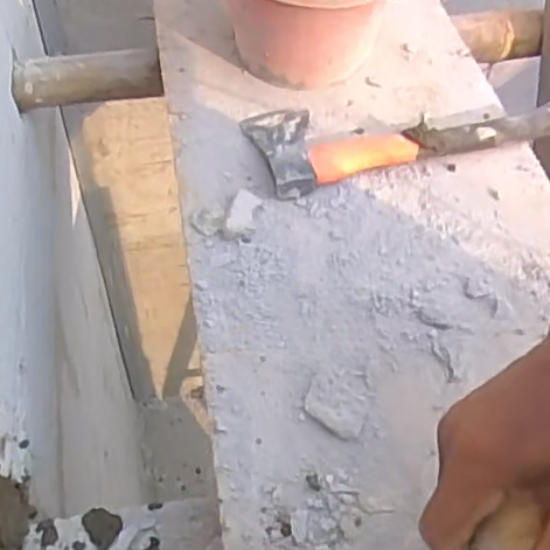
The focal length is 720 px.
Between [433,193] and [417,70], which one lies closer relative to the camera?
[433,193]

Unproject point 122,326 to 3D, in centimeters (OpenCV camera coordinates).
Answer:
(-48.7, 15.7, 226.8)

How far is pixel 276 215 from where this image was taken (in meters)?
0.72

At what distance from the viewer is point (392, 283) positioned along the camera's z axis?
0.67 meters

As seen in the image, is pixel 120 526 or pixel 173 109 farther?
pixel 173 109

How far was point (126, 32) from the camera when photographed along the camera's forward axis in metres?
1.42

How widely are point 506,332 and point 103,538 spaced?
15.91 inches

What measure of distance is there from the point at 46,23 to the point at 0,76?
485 mm

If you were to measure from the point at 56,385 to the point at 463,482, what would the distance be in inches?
33.48

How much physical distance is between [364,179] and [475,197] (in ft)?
0.37

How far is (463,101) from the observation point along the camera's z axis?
0.82 metres

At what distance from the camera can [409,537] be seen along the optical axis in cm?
54.0

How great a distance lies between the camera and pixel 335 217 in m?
0.72

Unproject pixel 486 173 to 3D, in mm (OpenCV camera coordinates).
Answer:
(217, -107, 746)

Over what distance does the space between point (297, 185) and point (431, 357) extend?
0.21m

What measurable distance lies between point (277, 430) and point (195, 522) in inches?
6.25

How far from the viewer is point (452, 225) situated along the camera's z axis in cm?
71.1

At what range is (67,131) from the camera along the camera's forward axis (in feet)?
5.19

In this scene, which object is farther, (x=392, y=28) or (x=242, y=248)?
(x=392, y=28)

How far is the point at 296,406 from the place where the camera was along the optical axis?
23.43 inches

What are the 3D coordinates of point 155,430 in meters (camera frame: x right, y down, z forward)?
(-0.430, 0.546, 2.597)
